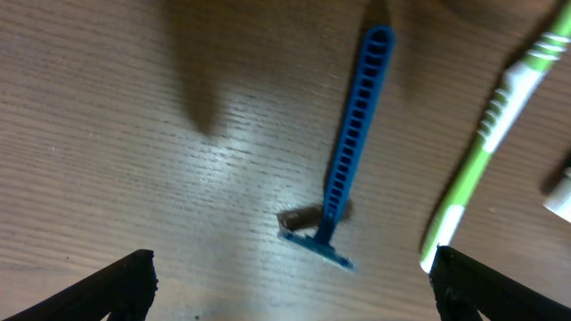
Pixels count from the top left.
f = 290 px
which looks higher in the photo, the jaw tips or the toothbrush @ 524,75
The toothbrush @ 524,75.
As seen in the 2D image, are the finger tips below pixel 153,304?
No.
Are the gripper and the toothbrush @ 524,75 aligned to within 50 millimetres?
No.
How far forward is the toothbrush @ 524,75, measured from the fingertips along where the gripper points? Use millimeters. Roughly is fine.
51
